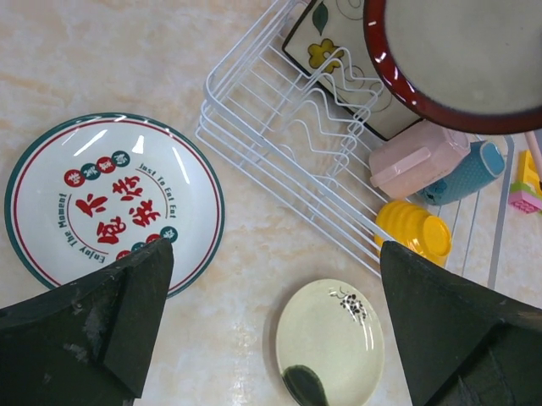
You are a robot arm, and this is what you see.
Given the cream plate at column 328, row 339 and the blue cup at column 464, row 169, the object more distant from the gripper's fingertips is the blue cup.
The yellow bowl at column 417, row 233 is, relative to the gripper in this image, on the right.
The side of the image the cream plate at column 328, row 339 must move toward to reach the pink cup at column 417, row 156 is the right.
The vertical direction in the picture that takes the cream plate at column 328, row 339 to the pink cup at column 417, row 156 is up.
The way the blue cup at column 464, row 169 must go, vertically in the frame, to land at the yellow bowl at column 417, row 233 is down.
